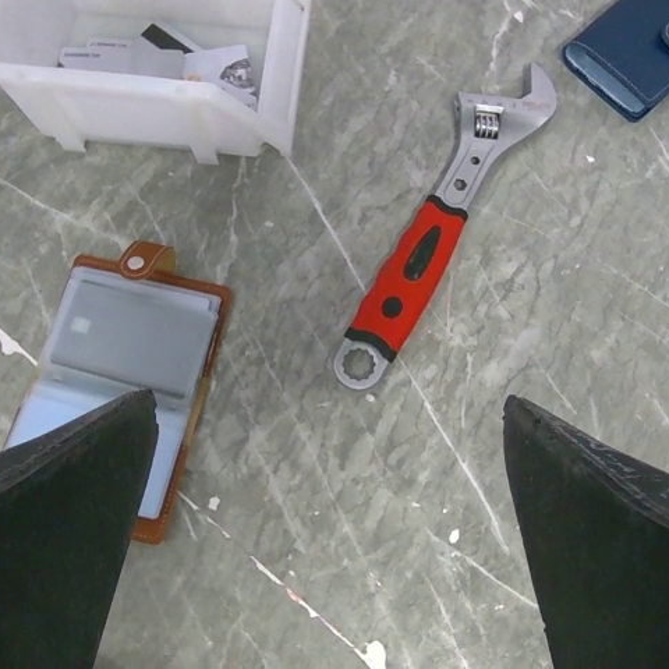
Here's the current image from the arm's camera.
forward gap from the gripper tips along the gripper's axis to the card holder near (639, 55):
12.8 in
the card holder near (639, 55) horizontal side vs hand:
right
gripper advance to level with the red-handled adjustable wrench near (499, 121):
11.3 in
